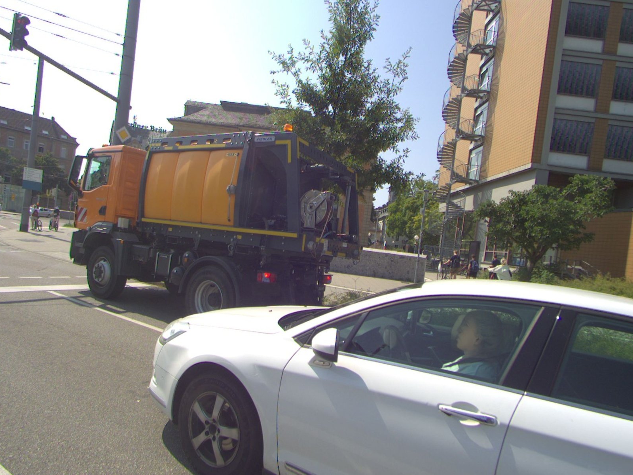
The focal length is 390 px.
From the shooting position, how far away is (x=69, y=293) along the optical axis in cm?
749

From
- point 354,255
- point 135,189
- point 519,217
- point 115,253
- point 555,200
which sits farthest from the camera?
point 519,217

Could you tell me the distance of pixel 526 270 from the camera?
25.0 meters

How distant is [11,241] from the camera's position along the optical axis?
16.8 m

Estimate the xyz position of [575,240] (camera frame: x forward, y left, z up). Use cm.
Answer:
(2208, -1398, -20)

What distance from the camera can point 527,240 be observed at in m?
24.4

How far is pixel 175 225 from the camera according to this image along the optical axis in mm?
6502

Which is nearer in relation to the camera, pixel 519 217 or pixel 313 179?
pixel 313 179

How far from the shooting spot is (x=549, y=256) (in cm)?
2944

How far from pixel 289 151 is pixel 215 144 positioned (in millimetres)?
1438

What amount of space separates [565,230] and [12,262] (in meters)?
24.2

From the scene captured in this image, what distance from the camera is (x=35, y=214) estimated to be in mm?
24641

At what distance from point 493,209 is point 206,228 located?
23.6 meters

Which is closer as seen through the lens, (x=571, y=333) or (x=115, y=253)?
(x=571, y=333)

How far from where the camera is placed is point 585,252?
84.9 ft

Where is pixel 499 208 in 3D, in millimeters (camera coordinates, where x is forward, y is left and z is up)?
(25717, -11616, 1784)

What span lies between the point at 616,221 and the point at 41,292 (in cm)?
2846

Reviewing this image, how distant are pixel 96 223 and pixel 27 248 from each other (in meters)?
10.4

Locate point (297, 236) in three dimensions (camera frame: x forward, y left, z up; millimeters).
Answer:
(5293, 272, 17)

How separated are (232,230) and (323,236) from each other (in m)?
1.37

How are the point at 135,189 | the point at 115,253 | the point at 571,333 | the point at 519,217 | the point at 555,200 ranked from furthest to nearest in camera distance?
the point at 519,217 > the point at 555,200 > the point at 135,189 > the point at 115,253 > the point at 571,333

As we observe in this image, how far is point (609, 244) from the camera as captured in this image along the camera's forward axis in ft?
79.8
